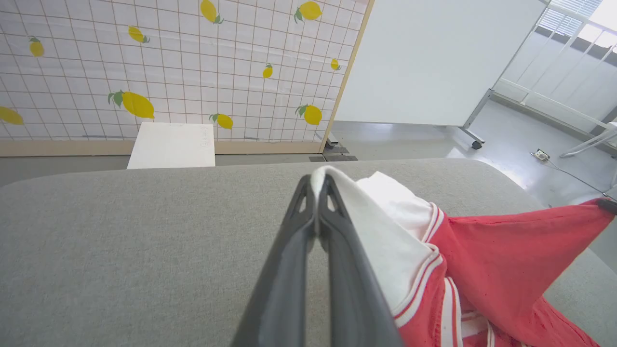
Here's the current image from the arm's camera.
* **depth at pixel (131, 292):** 22.8 cm
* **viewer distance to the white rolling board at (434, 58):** 117.3 cm
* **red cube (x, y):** not in the image
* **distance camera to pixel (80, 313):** 20.6 cm
